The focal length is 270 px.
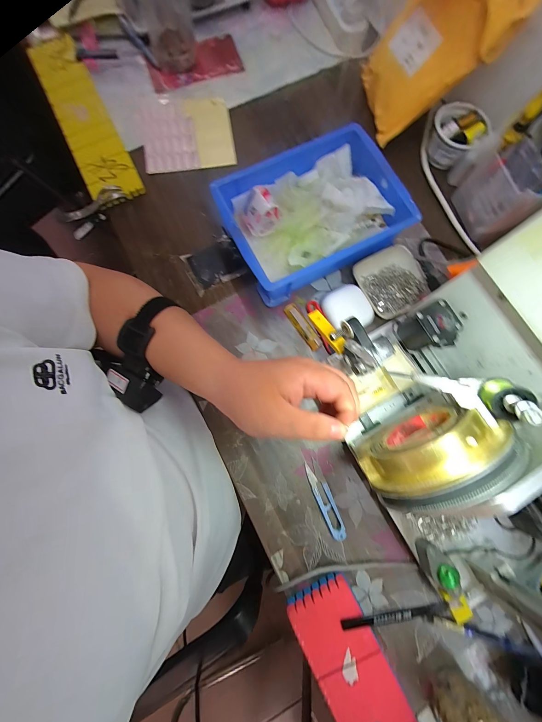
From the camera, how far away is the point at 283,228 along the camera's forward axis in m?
0.411

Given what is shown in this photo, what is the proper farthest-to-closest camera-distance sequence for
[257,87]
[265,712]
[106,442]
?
[265,712] → [257,87] → [106,442]

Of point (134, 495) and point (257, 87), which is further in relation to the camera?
point (257, 87)

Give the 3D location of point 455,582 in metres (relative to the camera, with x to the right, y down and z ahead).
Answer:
(0.207, 0.250, 0.302)

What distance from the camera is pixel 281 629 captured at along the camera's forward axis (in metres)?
0.929

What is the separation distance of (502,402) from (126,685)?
34.8 centimetres

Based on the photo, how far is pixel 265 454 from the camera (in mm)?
377

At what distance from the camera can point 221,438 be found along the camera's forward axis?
1.252ft

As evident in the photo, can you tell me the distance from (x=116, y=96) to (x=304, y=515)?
0.791 meters

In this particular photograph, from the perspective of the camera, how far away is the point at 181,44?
1.565 ft

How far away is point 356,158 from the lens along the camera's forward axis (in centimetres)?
41.2

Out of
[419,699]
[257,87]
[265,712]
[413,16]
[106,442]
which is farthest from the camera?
[265,712]

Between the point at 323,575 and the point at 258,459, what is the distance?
6.39 inches

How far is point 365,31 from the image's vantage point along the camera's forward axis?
1.579ft

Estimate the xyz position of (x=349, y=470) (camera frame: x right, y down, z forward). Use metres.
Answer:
(0.110, 0.154, 0.378)

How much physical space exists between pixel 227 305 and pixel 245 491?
0.899ft

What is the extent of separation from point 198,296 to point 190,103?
0.401 metres

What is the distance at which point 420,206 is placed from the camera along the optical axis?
1.636 ft

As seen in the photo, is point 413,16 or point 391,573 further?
point 413,16

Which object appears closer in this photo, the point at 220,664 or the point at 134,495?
the point at 134,495

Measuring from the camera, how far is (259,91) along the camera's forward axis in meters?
0.508

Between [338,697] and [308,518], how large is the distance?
18.0 centimetres

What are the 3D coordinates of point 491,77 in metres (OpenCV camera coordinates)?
(0.314, -0.404, 0.383)
